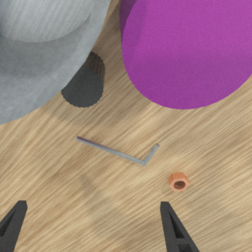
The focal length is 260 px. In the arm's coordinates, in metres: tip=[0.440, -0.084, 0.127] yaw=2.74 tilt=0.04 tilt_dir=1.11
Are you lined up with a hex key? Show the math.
Hex key: pixel (119, 153)
Going straight down, the gripper lands at: (99, 134)
Error right in the image ≈ 0.014 m
Error up in the image ≈ -0.015 m
Image right, in the arm's axes = (cos(yaw), sin(yaw)) = (cos(2.74), sin(2.74)) = (-0.920, 0.391)
Image up, in the arm's axes = (-sin(yaw), cos(yaw)) = (-0.391, -0.920)
Move = error right × image right + error up × image up = 0.014 × (-0.920, 0.391) + (-0.015) × (-0.391, -0.920) = (-0.007, 0.019) m
New position = tip + move = (0.440, -0.084) + (-0.007, 0.019) = (0.433, -0.065) m
Distance to move = √((-0.007)² + 0.019²) = 0.02025 m
Lined up (within 0.02 m)? 0.02025 ≥ 0.02, so no
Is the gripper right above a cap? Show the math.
Cap: pixel (86, 83)
Going straight down, the gripper lands at: (99, 134)
Error right in the image ≈ -0.004 m
Error up in the image ≈ 0.048 m
Image right, in the arm's axes = (cos(yaw), sin(yaw)) = (cos(2.74), sin(2.74)) = (-0.920, 0.391)
Image up, in the arm's axes = (-sin(yaw), cos(yaw)) = (-0.391, -0.920)
Move = error right × image right + error up × image up = -0.004 × (-0.920, 0.391) + 0.048 × (-0.391, -0.920) = (-0.015, -0.046) m
New position = tip + move = (0.440, -0.084) + (-0.015, -0.046) = (0.425, -0.130) m
Distance to move = √((-0.015)² + (-0.046)²) = 0.048 m
Lined up (within 0.02 m)? 0.048 ≥ 0.02, so no
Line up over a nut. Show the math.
Nut: pixel (179, 185)
Going straight down, the gripper lands at: (99, 134)
Error right in the image ≈ 0.059 m
Error up in the image ≈ -0.044 m
Image right, in the arm's axes = (cos(yaw), sin(yaw)) = (cos(2.74), sin(2.74)) = (-0.920, 0.391)
Image up, in the arm's axes = (-sin(yaw), cos(yaw)) = (-0.391, -0.920)
Move = error right × image right + error up × image up = 0.059 × (-0.920, 0.391) + (-0.044) × (-0.391, -0.920) = (-0.037, 0.064) m
New position = tip + move = (0.440, -0.084) + (-0.037, 0.064) = (0.403, -0.020) m
Distance to move = √((-0.037)² + 0.064²) = 0.074 m
Lined up before moving (within 0.02 m)? 0.074 ≥ 0.02, so no
